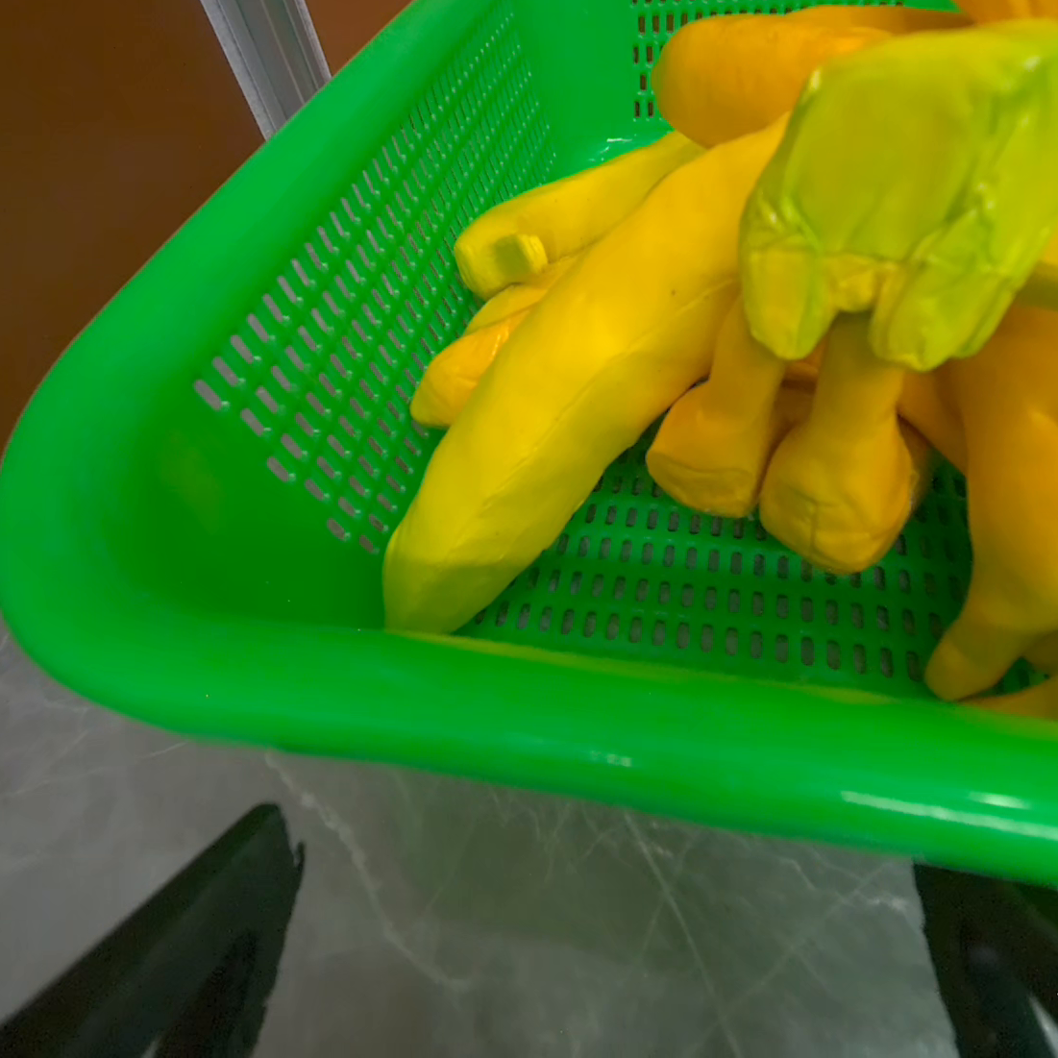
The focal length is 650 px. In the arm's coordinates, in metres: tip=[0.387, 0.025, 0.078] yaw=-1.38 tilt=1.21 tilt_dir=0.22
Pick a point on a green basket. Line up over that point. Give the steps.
Green basket: pixel (702, 755)
Where the gripper would land: (608, 835)
Error right in the image ≈ 0.013 m
Error up in the image ≈ -0.001 m
Image right, in the arm's axes = (cos(yaw), sin(yaw)) = (cos(-1.38), sin(-1.38)) = (0.190, -0.982)
Image up, in the arm's axes = (-sin(yaw), cos(yaw)) = (0.982, 0.190)
Move = error right × image right + error up × image up = 0.013 × (0.190, -0.982) + (-0.001) × (0.982, 0.190) = (0.001, -0.013) m
Goal = tip + move = (0.387, 0.025) + (0.001, -0.013) = (0.388, 0.012) m
Length of the move = √(0.001² + (-0.013)²) = 0.013 m
Lined up to begin with (within 0.02 m)? 0.013 < 0.02, so yes
